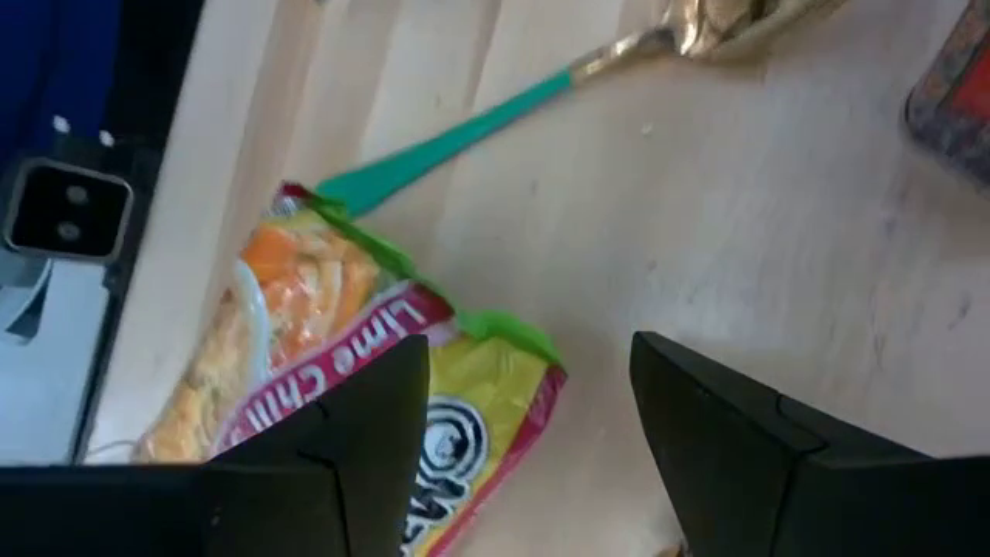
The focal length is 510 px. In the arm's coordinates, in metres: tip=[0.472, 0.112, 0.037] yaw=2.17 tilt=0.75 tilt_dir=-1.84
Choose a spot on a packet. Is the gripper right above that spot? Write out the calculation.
Packet: pixel (463, 386)
Spot straight below the gripper: (574, 361)
Offset right in the picture ≈ -0.022 m
Offset up in the picture ≈ -0.006 m
Picture right, in the arm's axes = (cos(yaw), sin(yaw)) = (cos(2.17), sin(2.17)) = (-0.564, 0.826)
Picture up, in the arm's axes = (-sin(yaw), cos(yaw)) = (-0.826, -0.564)
Move = offset right × picture right + offset up × picture up = -0.022 × (-0.564, 0.826) + (-0.006) × (-0.826, -0.564) = (0.017, -0.015) m
Goal = tip + move = (0.472, 0.112) + (0.017, -0.015) = (0.489, 0.097) m
Distance to move = √(0.017² + (-0.015)²) = 0.023 m
Lined up (within 0.02 m)? 0.023 ≥ 0.02, so no
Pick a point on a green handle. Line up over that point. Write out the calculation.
Green handle: pixel (463, 140)
Spot straight below the gripper: (574, 361)
Offset right in the picture ≈ -0.043 m
Offset up in the picture ≈ 0.074 m
Picture right, in the arm's axes = (cos(yaw), sin(yaw)) = (cos(2.17), sin(2.17)) = (-0.564, 0.826)
Picture up, in the arm's axes = (-sin(yaw), cos(yaw)) = (-0.826, -0.564)
Move = offset right × picture right + offset up × picture up = -0.043 × (-0.564, 0.826) + 0.074 × (-0.826, -0.564) = (-0.037, -0.077) m
Goal = tip + move = (0.472, 0.112) + (-0.037, -0.077) = (0.435, 0.035) m
Distance to move = √((-0.037)² + (-0.077)²) = 0.085 m
Lined up before the move (within 0.02 m)? 0.085 ≥ 0.02, so no
